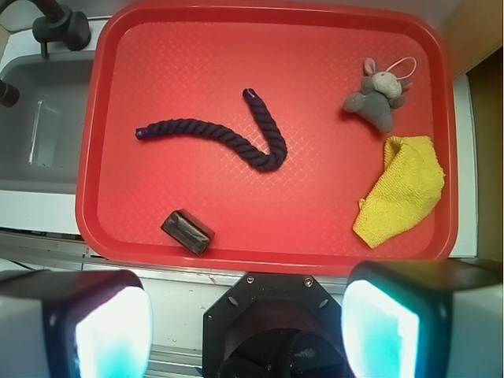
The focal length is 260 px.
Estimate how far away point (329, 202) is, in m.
0.286
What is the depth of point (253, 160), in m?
0.285
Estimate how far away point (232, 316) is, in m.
0.268
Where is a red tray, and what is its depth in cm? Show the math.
Pixel: (117, 46)
Opposite edges: (84, 128), (455, 145)
Size in pixels = √((455 - 84)² + (145 - 128)²) = 371 px
Real size ≈ 41.8 cm
Depth = focal length · real size / size in pixels = 260 · 41.8 / 371 = 29.3 cm
